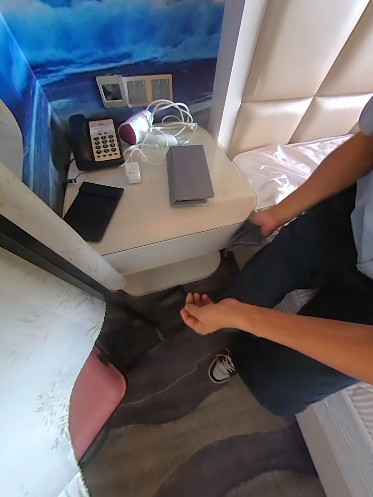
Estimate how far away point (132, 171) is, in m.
0.560
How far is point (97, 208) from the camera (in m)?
0.516
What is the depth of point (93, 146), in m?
0.573
